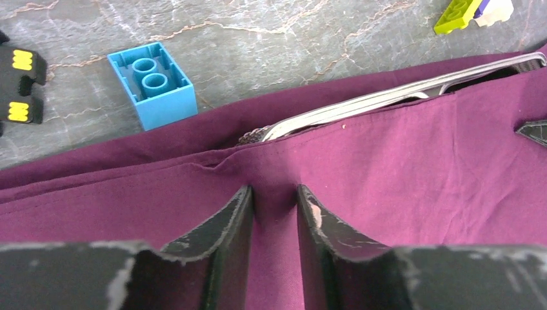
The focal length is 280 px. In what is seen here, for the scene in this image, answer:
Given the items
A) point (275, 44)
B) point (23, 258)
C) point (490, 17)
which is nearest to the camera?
point (23, 258)

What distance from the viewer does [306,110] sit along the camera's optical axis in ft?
0.700

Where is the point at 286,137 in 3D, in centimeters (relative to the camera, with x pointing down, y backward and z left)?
(-1.0, -15.8, -0.5)

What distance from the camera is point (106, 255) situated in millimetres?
33

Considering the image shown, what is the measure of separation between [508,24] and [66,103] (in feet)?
1.700

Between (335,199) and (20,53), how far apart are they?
0.626ft

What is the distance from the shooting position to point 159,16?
0.176m

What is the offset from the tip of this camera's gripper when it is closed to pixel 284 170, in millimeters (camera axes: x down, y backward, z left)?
(-10, -4, -5)

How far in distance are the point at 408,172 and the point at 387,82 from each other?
91 millimetres

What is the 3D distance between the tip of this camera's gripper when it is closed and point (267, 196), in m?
0.006

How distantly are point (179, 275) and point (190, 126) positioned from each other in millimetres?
137

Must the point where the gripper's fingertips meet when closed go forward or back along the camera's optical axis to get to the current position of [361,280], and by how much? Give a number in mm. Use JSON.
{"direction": "back", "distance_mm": 106}

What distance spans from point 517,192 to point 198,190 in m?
0.337

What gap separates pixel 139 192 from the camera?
0.152 m

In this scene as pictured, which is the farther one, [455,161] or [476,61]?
[476,61]

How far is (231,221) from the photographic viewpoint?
0.308ft

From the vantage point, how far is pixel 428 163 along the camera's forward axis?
23.4 cm

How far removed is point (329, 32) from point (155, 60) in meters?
0.145

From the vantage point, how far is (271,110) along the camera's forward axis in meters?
0.198

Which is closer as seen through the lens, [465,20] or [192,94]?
[192,94]

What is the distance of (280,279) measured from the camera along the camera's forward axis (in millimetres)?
160

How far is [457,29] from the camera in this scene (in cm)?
32.8

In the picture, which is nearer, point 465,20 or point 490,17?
point 465,20

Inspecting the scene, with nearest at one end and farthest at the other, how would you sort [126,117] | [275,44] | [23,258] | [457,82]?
1. [23,258]
2. [126,117]
3. [275,44]
4. [457,82]

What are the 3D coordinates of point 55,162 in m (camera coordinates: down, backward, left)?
(0.003, -0.148, 0.119)

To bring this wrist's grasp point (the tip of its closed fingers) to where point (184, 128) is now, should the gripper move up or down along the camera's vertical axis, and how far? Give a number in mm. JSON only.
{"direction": "up", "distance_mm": 35}

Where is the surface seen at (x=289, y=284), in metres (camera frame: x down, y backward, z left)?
(0.075, -0.162, -0.007)
